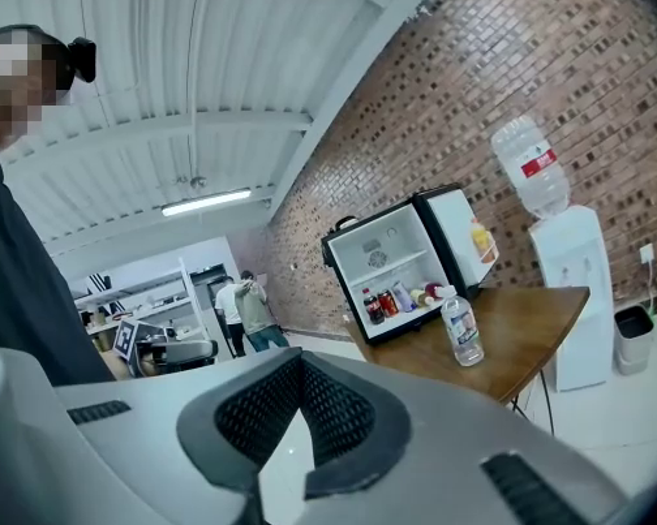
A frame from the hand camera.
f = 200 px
The camera sees the bottle at pixel 459,327 at a depth of 42cm.
Measured from the camera, the fridge at pixel 395,266 is 82cm away.
The camera depth at the point at 153,270 is 363cm.
From the fridge at pixel 395,266 to the point at 187,170 it is 265cm.
The point at 282,237 has a depth from the camera of 366cm.
The distance from the camera to the point at 419,112 is 118cm.
From where the picture was taken, the point at 434,197 is about 78cm away.
Of the point at 313,78 and the point at 187,170, the one farther from the camera is the point at 187,170.
